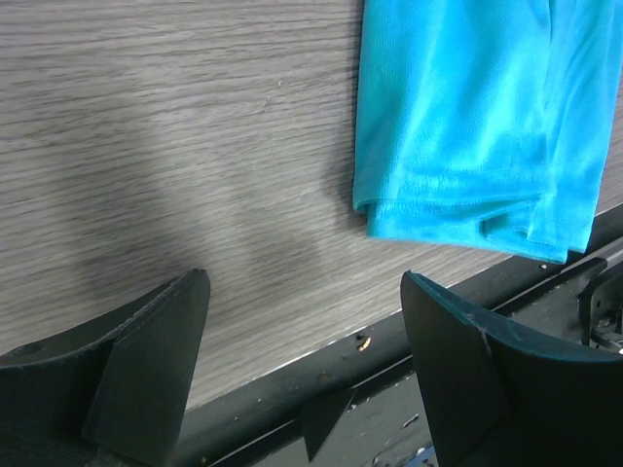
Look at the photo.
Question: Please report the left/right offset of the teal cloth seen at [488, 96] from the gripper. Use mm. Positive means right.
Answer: +91

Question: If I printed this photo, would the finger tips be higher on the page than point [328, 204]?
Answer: no

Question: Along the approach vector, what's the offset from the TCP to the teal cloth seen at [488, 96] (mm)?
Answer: 91

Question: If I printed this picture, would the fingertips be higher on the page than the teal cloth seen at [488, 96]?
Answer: no

